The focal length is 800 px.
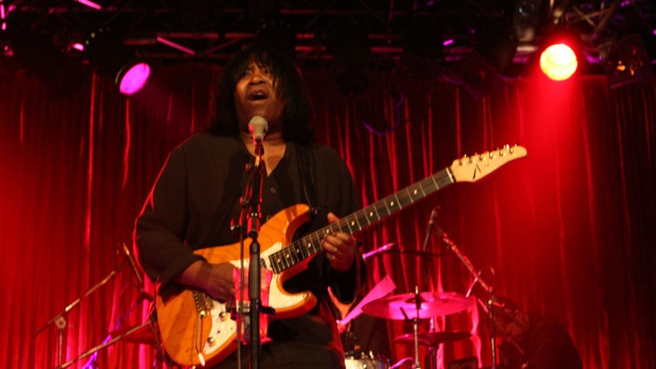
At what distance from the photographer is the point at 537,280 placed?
9.21m

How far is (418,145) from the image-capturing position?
9.49 metres

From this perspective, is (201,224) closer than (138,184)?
Yes

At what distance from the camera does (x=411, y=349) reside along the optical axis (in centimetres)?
885

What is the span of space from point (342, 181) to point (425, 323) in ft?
16.9

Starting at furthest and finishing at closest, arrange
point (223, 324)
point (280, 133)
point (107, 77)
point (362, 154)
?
point (362, 154)
point (107, 77)
point (280, 133)
point (223, 324)

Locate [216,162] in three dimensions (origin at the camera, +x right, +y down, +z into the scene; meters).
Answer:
(-0.48, -0.09, 3.46)

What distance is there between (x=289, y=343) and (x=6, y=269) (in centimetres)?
682

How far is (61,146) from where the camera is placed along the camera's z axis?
929 cm

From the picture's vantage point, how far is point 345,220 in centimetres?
334

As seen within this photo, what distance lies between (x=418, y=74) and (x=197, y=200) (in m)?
5.48

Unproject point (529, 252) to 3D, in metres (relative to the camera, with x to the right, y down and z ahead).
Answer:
(2.34, 0.78, 9.27)

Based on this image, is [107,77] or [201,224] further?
[107,77]

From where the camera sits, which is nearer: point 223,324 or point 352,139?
point 223,324

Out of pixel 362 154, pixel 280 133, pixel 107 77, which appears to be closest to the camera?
pixel 280 133

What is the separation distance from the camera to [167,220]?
3326 mm

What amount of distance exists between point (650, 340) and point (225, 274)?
24.1 ft

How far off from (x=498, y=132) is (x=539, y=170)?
67 centimetres

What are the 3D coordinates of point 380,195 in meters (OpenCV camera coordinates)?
(0.61, 0.12, 9.32)

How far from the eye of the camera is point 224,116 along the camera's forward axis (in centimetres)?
375

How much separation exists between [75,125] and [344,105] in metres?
3.17

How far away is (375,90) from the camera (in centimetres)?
942

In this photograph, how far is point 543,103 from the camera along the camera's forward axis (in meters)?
9.68
